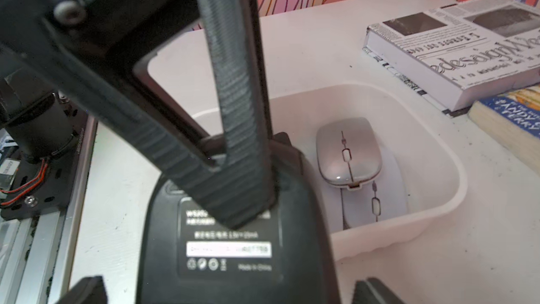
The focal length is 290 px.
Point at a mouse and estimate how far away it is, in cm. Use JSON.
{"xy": [348, 155], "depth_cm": 27.1}
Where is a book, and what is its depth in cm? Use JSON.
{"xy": [476, 49], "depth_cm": 39.1}
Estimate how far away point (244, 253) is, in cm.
8.3
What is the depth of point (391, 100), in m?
0.312
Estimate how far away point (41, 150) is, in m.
0.352
